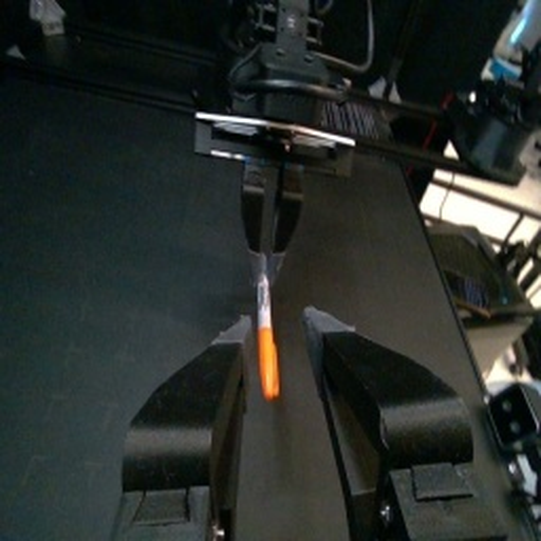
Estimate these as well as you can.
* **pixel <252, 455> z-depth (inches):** 13
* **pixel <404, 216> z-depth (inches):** 23
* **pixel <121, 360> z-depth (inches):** 14
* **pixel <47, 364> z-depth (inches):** 13
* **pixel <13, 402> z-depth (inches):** 12
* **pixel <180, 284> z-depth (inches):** 16
